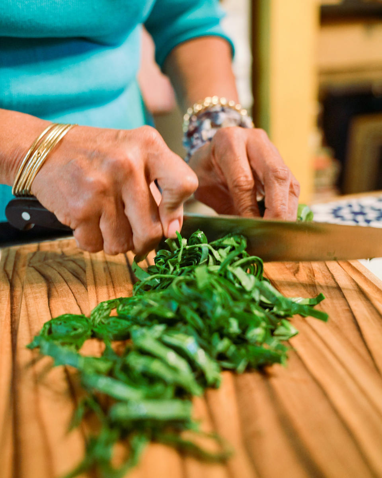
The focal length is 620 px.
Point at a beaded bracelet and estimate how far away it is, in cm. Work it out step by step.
Position in the image: (211, 121)
Endpoints: (183, 136), (240, 105)
Size in the image = √((240 − 183)² + (136 − 105)²) = 65 px
Physical size ≈ 6.3 cm
Distance from the camera = focal length × physical size ÷ size in the image = 620 × 6.3 ÷ 65 = 60.1 cm
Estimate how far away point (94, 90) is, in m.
0.562
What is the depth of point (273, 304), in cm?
42.9
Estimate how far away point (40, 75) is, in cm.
53.1
